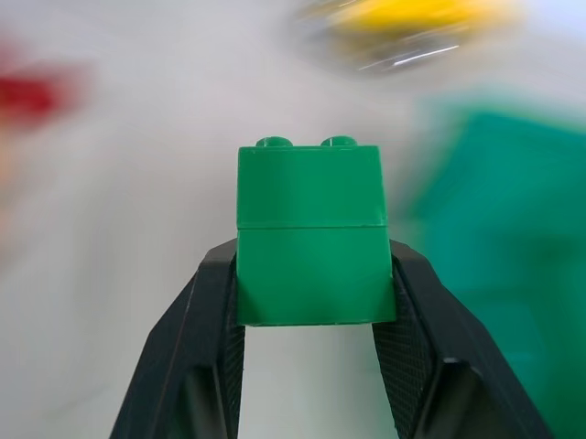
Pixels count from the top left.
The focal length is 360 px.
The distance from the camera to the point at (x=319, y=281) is 7.5 cm.
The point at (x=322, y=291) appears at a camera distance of 7.4 cm.
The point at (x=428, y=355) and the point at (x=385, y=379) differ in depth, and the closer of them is the point at (x=428, y=355).
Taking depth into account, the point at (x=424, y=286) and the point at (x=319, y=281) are 2.0 cm apart.
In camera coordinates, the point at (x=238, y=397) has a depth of 7.2 cm.
